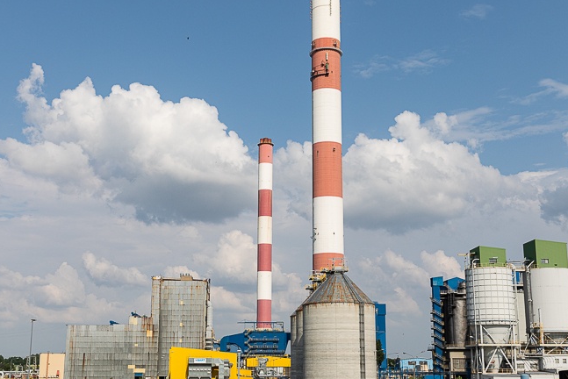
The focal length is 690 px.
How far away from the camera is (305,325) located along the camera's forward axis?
80.3 metres

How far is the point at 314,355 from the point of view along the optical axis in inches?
3078

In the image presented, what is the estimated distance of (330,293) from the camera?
79.6 metres

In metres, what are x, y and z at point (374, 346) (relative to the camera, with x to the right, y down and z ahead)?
(10.44, 18.36, 80.94)

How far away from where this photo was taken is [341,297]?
259 feet

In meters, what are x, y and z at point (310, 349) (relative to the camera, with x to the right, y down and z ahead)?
(2.95, 18.31, 79.01)

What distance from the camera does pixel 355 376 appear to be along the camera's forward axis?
77.0m

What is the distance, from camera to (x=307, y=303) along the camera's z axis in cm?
8075

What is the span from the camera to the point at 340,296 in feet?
259

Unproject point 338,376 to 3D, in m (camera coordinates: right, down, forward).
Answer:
(5.93, 20.68, 76.62)

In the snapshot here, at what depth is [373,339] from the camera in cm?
8077

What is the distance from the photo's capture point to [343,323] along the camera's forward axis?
255 ft
